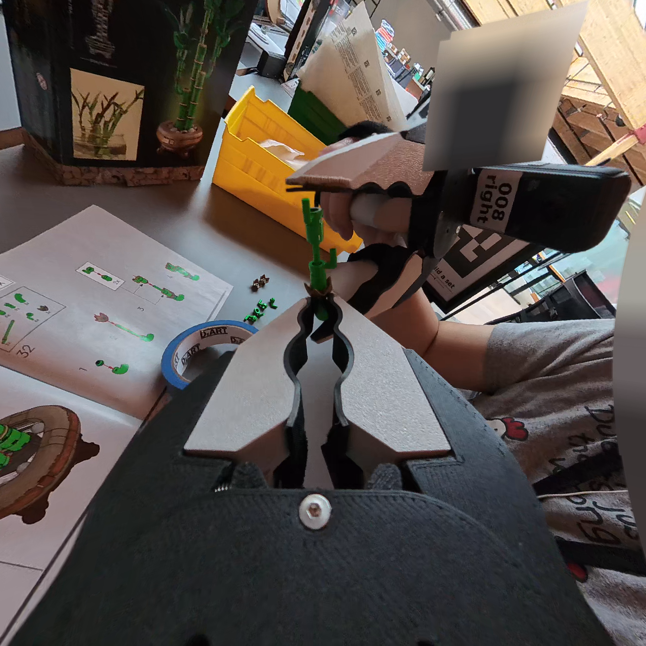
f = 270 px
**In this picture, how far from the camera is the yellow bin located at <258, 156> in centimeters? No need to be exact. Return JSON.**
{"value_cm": 41}

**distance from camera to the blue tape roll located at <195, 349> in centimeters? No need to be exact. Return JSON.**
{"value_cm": 29}

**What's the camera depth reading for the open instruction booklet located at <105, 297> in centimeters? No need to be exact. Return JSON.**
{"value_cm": 27}

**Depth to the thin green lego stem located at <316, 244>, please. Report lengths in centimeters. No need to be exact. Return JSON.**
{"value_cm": 12}

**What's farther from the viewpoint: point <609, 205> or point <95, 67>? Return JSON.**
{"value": "point <95, 67>"}

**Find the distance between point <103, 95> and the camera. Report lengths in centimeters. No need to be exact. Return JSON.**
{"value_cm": 26}

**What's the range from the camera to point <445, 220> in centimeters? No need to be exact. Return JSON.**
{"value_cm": 19}

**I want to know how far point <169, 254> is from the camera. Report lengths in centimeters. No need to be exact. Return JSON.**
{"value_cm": 34}

